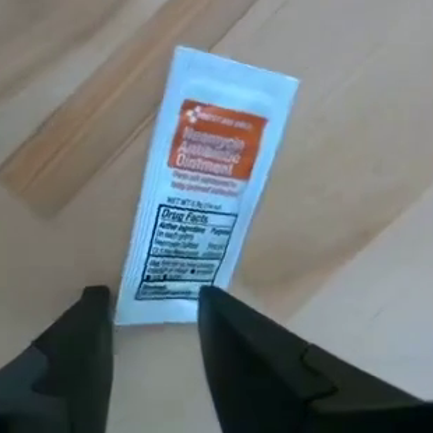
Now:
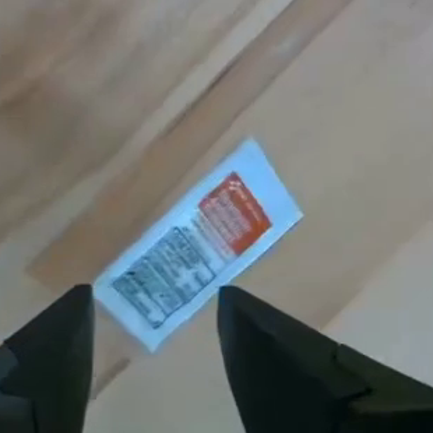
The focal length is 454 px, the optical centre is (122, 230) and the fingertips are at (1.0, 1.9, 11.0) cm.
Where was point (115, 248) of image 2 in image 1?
[107, 153]
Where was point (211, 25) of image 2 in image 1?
out of view
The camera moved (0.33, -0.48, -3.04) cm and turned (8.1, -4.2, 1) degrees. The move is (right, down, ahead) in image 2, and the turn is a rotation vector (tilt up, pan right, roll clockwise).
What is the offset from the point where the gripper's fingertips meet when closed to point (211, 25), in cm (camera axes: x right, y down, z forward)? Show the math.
Same point in image 1: out of view, so can't triangulate
Depth by eye ≈ 11.4 cm
Right of the camera = (x − centre x) × depth / focal length = (211 − 122) × 11.4 / 454 = 2.2 cm
Down from the camera = (y − centre y) × depth / focal length = (25 − 230) × 11.4 / 454 = -5.1 cm
Offset = (right, down, depth) − fingertips = (2.2, -5.1, 11.4) − (1.0, 1.9, 11.0) = (1.2, -7.0, 0.4) cm
Is that point where the fingertips would close? no
